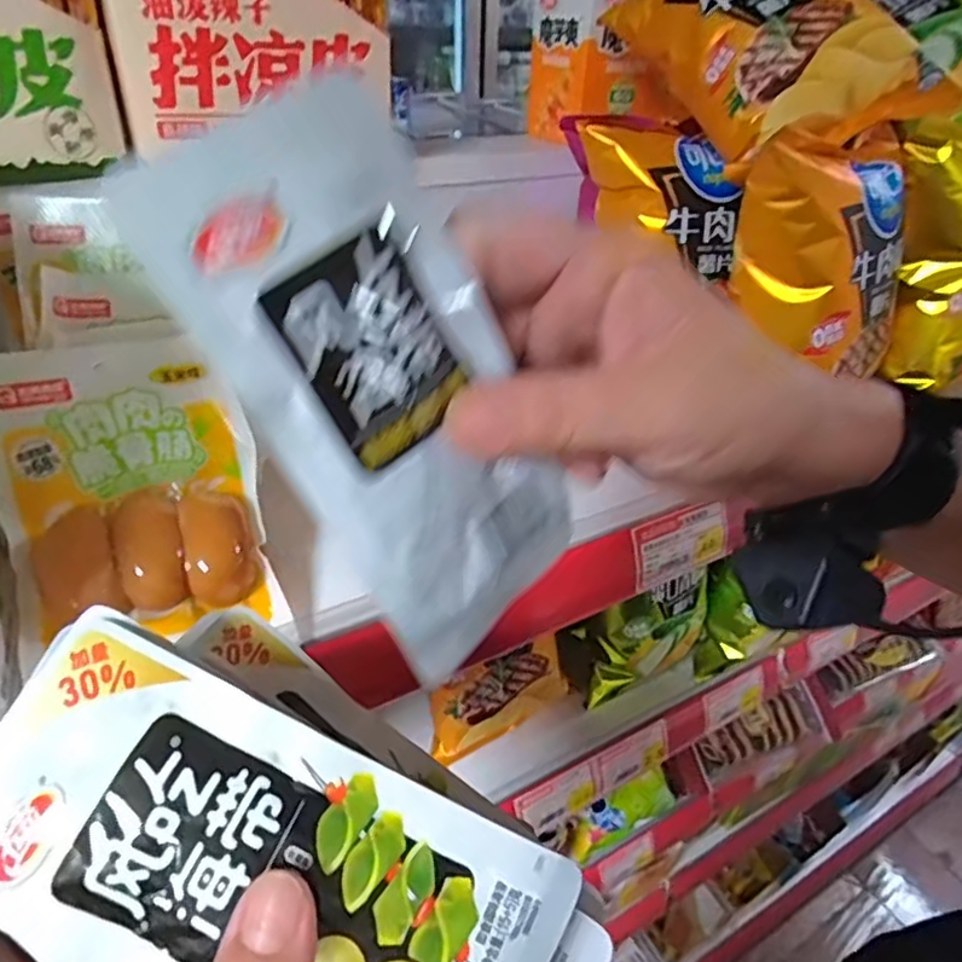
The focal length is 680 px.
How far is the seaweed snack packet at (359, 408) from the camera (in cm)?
17.3
